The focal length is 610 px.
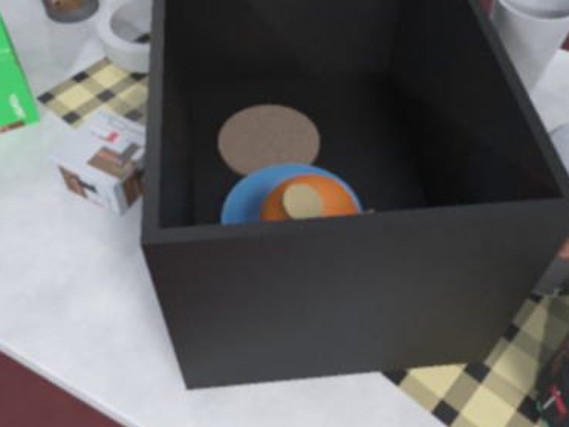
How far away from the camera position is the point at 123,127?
488 millimetres

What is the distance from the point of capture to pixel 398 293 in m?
0.321

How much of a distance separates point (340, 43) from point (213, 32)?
4.51 inches

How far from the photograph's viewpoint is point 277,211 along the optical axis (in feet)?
1.236

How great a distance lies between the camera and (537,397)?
1.272 feet

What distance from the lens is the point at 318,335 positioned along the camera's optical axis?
35.3cm

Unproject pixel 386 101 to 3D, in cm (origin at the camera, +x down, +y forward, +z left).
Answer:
(-10.3, 55.9, -9.3)

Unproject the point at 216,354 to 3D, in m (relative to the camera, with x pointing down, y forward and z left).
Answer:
(0.082, 0.358, 0.040)

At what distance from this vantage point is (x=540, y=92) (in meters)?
0.576

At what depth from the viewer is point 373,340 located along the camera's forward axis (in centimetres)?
36.6

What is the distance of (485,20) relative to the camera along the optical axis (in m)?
0.359

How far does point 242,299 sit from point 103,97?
330 millimetres
